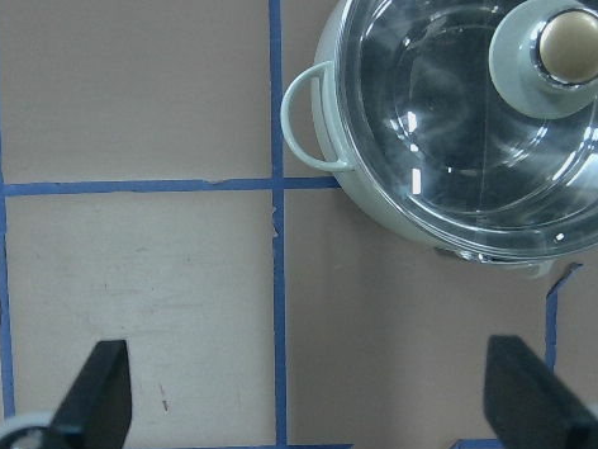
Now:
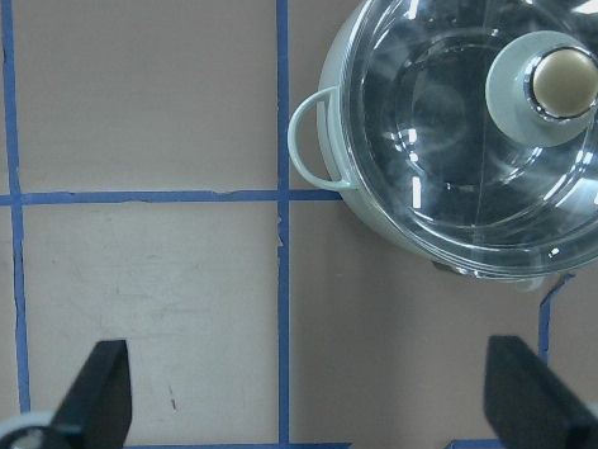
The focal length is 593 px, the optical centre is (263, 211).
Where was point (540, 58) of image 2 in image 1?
[546, 23]
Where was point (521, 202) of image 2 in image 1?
[527, 184]
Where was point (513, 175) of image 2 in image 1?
[518, 157]
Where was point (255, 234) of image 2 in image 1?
[248, 224]
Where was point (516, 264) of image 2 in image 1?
[523, 247]
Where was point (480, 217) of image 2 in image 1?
[484, 201]
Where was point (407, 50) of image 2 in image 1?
[404, 25]
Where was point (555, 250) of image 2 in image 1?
[560, 235]
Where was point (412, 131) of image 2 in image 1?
[411, 114]
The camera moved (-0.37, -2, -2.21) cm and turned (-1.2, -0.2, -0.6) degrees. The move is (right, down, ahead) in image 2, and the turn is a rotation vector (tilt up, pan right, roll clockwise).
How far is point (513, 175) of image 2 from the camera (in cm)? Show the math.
Match in image 1: (518, 157)
Lens distortion: small
Without the rotation = (518, 157) rotated by (1.2, 0.2, 0.6) degrees = (522, 147)
Disparity in y = 147 − 175 = -28 px
Pixels from centre = 147 − 211 = -64 px
Depth = (focal length × move down − pixels from centre × move ahead) ÷ disparity = (593 × (-2) − (-64) × (-2.21)) ÷ (-28) = (-1186 − 141.44) ÷ (-28) = -1327.44 ÷ (-28) = 47.4 cm
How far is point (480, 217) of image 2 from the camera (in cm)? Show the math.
Match in image 1: (484, 201)
Lens distortion: small
Without the rotation = (484, 201) rotated by (1.2, 0.2, 0.6) degrees = (487, 191)
Disparity in y = 191 − 217 = -26 px
Pixels from centre = 191 − 211 = -20 px
Depth = (focal length × move down − pixels from centre × move ahead) ÷ disparity = (593 × (-2) − (-20) × (-2.21)) ÷ (-26) = (-1186 − 44.2) ÷ (-26) = -1230.2 ÷ (-26) = 47.3 cm
